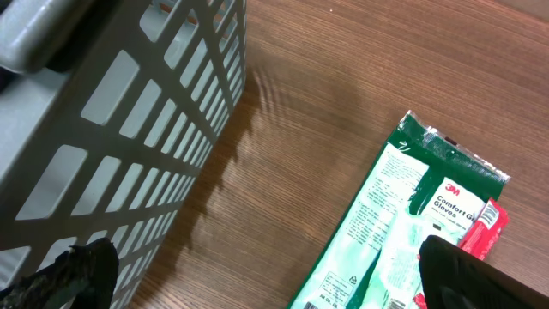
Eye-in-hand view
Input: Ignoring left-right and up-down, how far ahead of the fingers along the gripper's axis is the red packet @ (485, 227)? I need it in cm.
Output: approximately 15.9cm
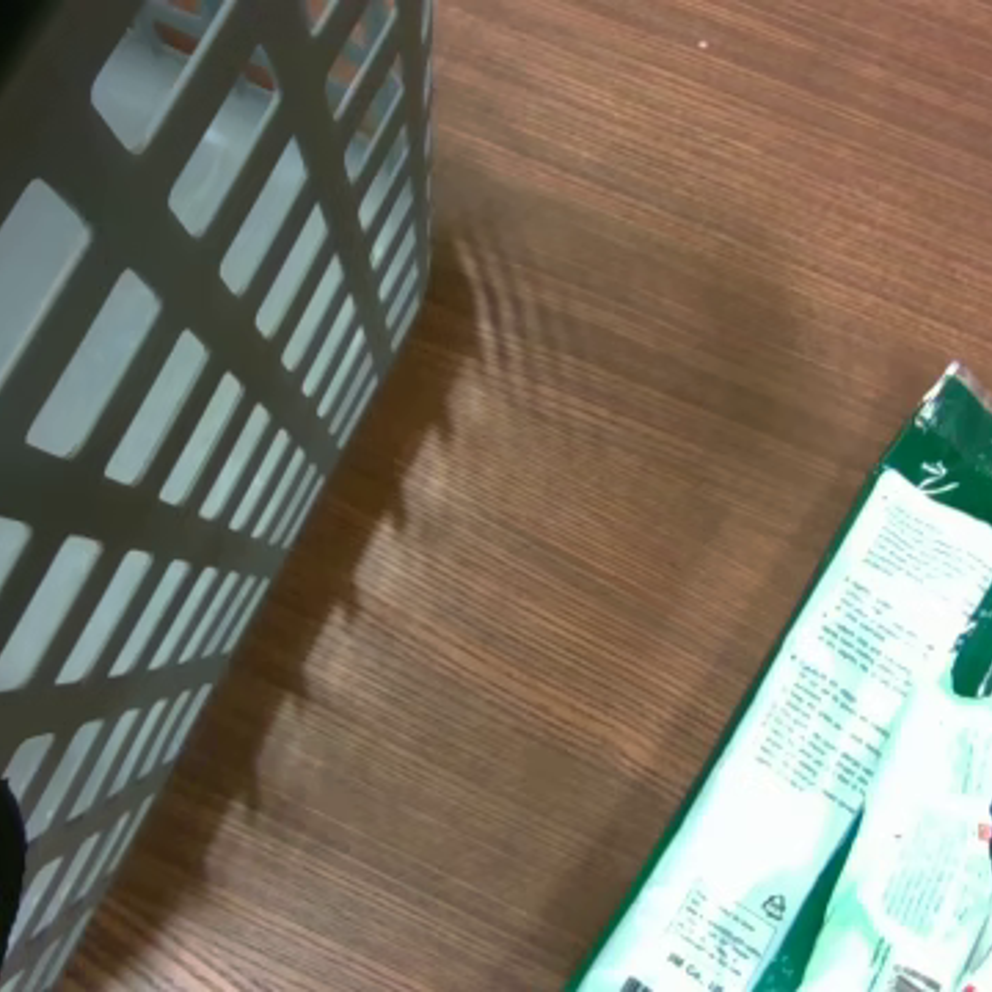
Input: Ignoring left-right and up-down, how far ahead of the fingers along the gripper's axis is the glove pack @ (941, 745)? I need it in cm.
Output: approximately 14.6cm
